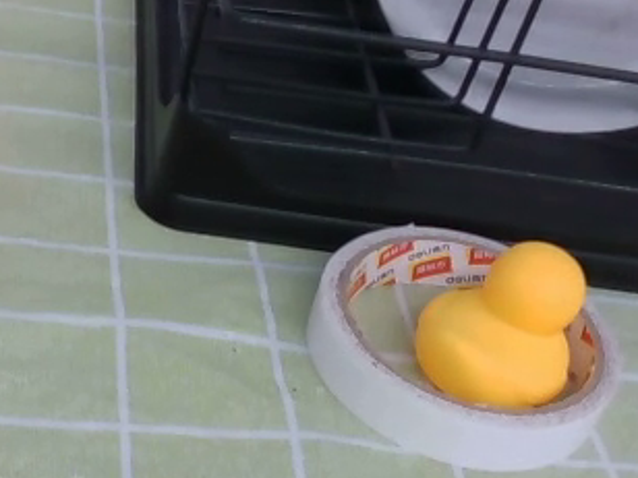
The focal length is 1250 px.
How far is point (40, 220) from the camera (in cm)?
44.1
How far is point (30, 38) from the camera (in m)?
0.542
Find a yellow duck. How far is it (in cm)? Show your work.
Pixel: (491, 344)
Edges: (479, 403), (516, 244)
Apparent size = sqrt((516 - 479)**2 + (403 - 244)**2) = 163 px
Real size ~ 5.3 cm
Depth = focal length * real size / apparent size = 1250 * 5.3 / 163 = 40.6 cm
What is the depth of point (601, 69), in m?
0.469
